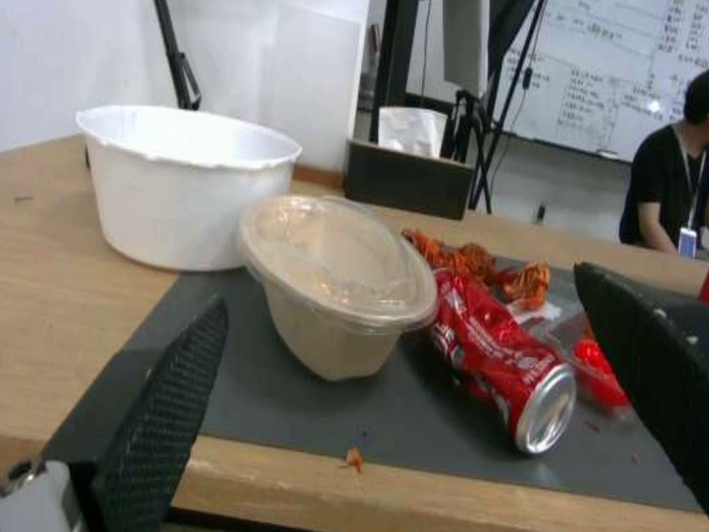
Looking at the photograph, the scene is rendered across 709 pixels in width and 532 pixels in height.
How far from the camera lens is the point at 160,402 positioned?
83mm

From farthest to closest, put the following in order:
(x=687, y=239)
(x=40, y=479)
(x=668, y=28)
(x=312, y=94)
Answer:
(x=668, y=28)
(x=687, y=239)
(x=312, y=94)
(x=40, y=479)

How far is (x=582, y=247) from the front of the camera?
0.802 metres

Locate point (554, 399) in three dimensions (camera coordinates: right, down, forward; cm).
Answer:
(13.3, 6.6, 27.4)

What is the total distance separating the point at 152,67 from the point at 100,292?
553 millimetres

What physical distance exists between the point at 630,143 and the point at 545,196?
561mm

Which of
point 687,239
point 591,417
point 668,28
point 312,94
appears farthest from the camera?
point 668,28

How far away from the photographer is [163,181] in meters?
0.372

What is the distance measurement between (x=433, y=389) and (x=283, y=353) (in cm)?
12.1

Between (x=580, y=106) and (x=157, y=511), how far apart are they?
2965mm

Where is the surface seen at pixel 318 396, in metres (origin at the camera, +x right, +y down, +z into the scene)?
(-0.025, 0.071, 0.304)

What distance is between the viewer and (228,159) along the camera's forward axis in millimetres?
558

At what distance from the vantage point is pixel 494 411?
1.052 feet

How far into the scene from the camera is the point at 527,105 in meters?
2.549

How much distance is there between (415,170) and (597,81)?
2.361m

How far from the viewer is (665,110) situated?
8.394 feet

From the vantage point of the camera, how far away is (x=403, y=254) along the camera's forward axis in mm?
339

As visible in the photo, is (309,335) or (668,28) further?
(668,28)

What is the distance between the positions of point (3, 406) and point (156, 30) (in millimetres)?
682

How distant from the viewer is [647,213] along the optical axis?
1941mm

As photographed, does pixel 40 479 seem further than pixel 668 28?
No

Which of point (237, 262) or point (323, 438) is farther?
point (237, 262)

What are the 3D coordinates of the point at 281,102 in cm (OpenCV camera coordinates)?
(-13.5, -23.1, 78.2)
